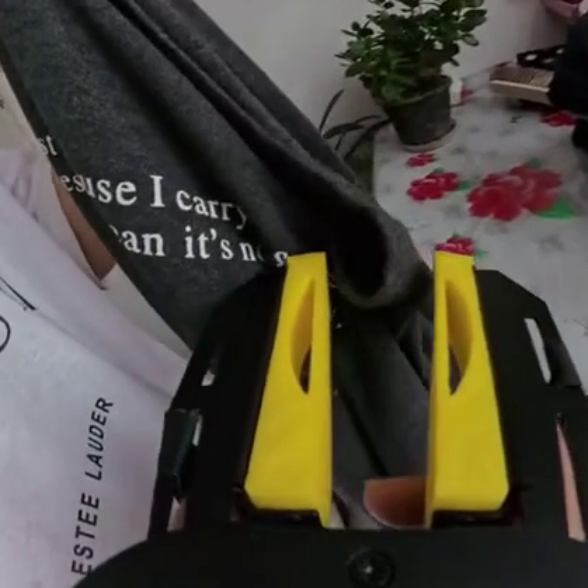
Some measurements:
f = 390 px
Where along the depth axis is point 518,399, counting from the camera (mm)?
Maybe 67 millimeters.
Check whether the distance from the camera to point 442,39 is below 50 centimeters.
Nope.
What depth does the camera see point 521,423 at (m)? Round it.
0.06 meters from the camera.
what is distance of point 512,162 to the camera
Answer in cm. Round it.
Its depth is about 73 centimeters.
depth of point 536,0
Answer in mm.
I'd say 888 millimeters.
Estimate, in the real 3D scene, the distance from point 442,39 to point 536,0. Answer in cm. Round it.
57 centimeters
